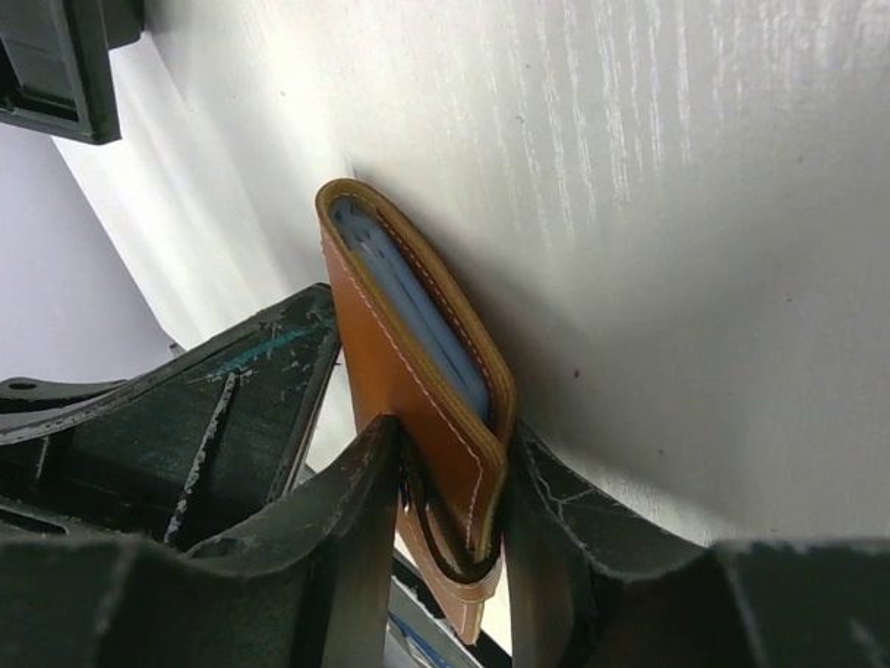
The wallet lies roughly 27 millimeters from the fingertips.
